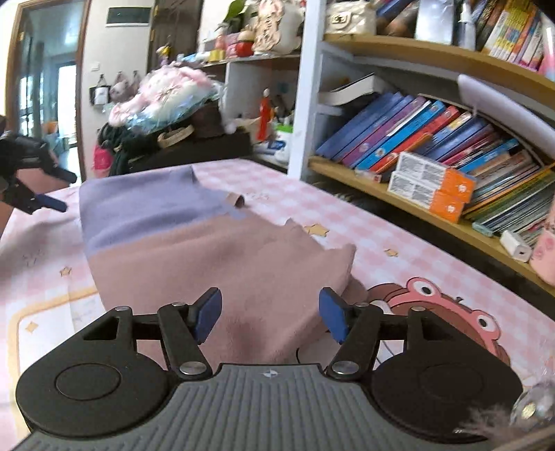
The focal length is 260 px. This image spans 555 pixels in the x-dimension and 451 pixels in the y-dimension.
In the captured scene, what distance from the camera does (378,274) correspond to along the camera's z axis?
28.0cm

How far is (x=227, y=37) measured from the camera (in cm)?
73.0

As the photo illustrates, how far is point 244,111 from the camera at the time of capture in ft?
2.83

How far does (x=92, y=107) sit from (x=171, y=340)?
271.9cm

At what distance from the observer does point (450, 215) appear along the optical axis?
1.159 ft

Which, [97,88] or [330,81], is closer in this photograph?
[330,81]

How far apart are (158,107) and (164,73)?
4.97 inches

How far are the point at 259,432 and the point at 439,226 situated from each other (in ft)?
1.42

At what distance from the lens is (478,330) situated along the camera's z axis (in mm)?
195

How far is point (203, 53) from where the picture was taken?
0.84 meters

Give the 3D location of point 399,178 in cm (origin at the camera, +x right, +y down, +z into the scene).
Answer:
(23.3, -9.2, 41.1)

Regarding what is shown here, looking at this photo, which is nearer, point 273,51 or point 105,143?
point 273,51

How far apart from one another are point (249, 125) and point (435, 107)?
20.85 inches

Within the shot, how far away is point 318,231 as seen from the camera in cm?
35.8

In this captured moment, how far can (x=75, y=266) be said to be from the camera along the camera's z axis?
0.745ft

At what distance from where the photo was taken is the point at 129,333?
0.06m

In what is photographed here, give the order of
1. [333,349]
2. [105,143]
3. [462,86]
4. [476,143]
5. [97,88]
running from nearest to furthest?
[333,349] < [462,86] < [476,143] < [105,143] < [97,88]

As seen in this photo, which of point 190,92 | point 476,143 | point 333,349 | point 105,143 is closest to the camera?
point 333,349

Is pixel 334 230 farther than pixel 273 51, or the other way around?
pixel 273 51

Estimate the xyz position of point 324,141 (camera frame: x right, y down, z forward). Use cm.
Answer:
(13.3, -21.4, 58.2)

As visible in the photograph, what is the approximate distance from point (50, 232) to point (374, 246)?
464 mm

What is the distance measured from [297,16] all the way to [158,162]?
0.49 metres

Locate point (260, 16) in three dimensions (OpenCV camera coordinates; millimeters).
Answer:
(-19, -560, 505)
